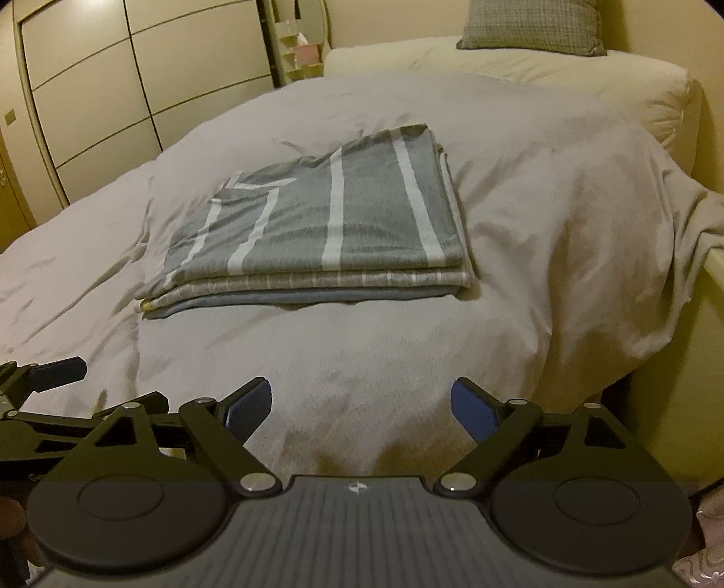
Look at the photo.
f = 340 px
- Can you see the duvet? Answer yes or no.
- Yes.
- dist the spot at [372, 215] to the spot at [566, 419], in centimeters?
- Approximately 24.6cm.
